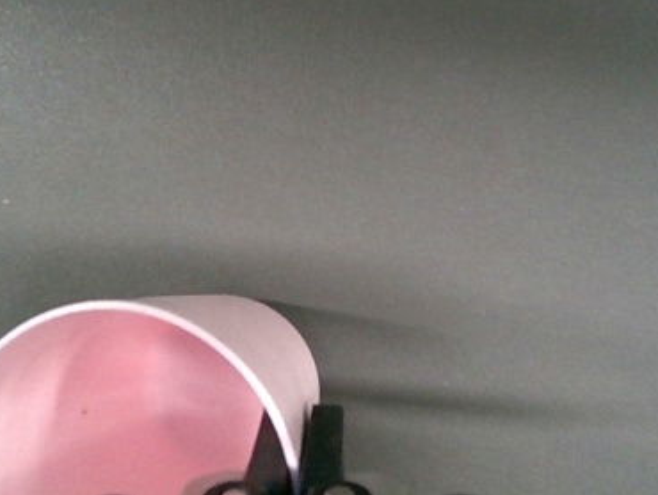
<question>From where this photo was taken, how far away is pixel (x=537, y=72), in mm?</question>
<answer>approximately 211 mm</answer>
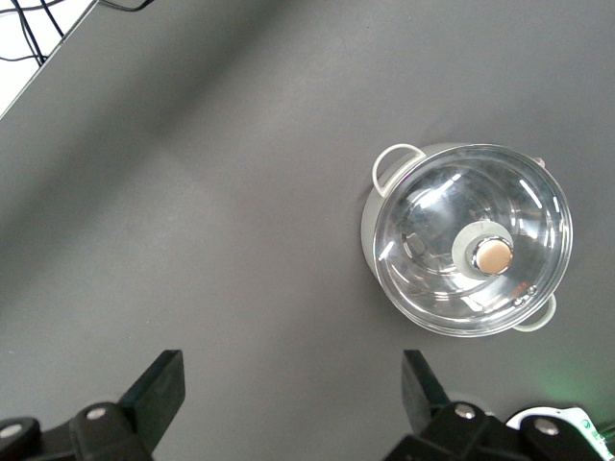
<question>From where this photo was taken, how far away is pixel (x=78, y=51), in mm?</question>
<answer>approximately 542 mm</answer>
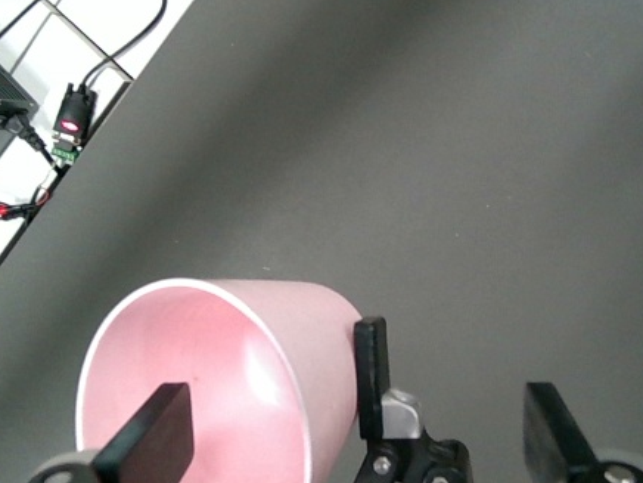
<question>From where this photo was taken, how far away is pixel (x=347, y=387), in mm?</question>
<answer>approximately 185 mm</answer>
